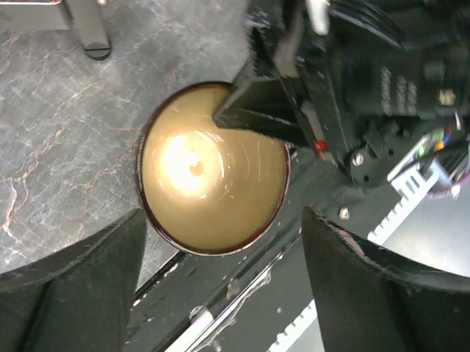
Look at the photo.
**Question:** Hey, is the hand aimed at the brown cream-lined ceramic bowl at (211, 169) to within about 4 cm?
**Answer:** No

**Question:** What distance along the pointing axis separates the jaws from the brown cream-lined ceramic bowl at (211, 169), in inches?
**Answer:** 3.3 in

